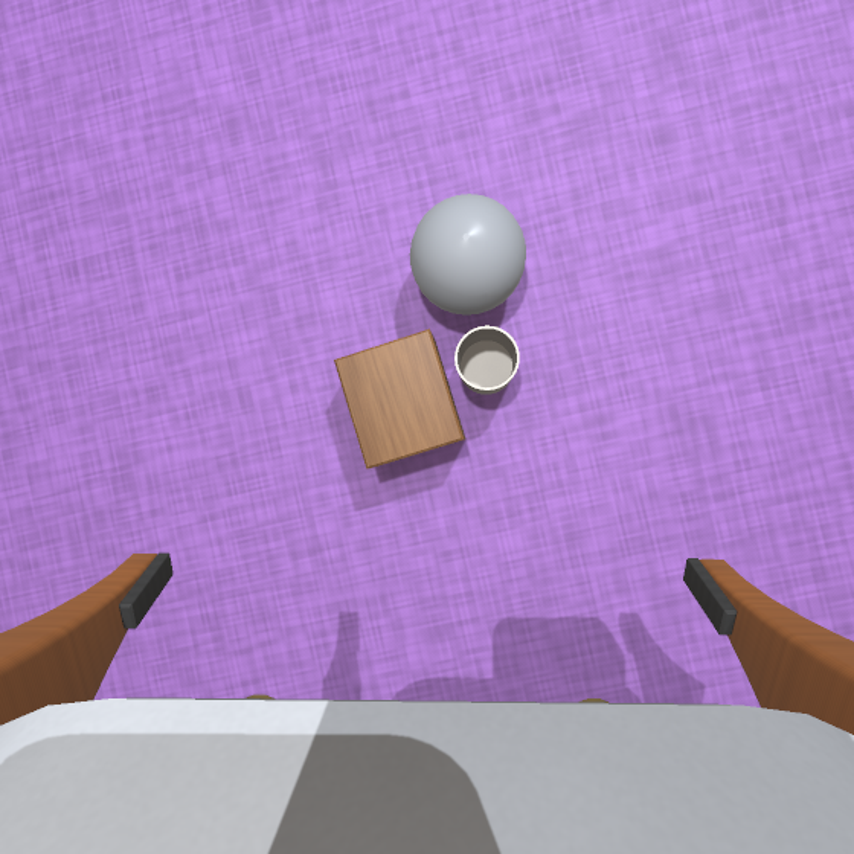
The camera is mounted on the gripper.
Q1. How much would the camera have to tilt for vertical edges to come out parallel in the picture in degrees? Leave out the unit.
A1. 85

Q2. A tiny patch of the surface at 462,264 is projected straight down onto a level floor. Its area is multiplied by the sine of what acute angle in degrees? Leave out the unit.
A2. 65

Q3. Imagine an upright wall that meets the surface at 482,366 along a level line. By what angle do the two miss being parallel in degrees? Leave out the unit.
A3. 90

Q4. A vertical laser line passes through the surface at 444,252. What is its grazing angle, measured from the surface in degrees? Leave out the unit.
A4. 66

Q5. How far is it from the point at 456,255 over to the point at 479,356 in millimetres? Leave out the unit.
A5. 66

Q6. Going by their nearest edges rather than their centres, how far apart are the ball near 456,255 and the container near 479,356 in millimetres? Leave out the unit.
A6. 8

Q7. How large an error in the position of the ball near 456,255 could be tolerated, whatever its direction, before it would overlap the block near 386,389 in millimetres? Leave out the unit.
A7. 13

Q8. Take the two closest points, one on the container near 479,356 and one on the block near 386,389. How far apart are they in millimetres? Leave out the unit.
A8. 7

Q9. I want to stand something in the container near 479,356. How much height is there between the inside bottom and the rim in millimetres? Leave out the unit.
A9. 33

